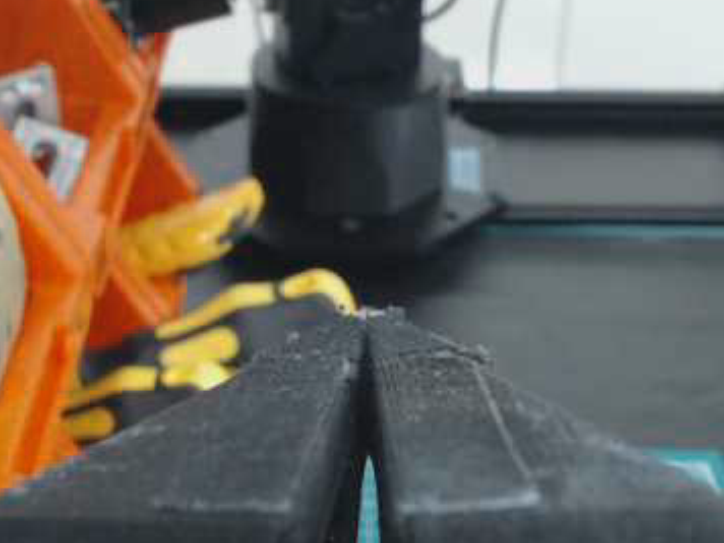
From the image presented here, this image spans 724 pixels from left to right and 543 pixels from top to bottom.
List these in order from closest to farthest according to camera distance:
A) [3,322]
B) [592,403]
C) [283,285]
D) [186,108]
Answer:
[3,322] < [283,285] < [592,403] < [186,108]

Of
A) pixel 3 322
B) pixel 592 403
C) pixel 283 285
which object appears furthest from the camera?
pixel 592 403

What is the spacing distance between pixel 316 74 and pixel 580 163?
226 millimetres

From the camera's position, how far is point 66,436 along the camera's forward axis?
1.271 ft

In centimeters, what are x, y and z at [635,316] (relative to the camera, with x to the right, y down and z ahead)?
(15.5, 2.5, 72.9)

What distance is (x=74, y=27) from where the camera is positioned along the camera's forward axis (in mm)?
382

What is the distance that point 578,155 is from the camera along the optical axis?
887mm

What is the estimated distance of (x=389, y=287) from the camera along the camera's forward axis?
74.3cm

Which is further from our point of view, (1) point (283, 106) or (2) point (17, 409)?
(1) point (283, 106)

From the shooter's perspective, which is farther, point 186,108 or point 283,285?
point 186,108

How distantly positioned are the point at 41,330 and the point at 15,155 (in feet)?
0.14

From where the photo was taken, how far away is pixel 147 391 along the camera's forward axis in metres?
0.39

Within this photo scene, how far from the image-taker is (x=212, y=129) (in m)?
0.86

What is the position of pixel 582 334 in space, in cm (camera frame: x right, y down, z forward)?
(12.2, 3.5, 71.2)

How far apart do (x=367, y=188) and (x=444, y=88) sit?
8.3 centimetres

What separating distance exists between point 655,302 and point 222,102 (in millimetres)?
348

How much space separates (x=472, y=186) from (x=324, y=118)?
4.87 inches

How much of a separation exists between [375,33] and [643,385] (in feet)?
0.81

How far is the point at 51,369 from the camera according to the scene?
11.61 inches

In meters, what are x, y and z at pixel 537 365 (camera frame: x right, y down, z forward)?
(0.094, 0.050, 0.688)

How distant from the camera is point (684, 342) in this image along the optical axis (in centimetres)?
70.9

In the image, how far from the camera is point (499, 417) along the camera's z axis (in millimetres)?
106
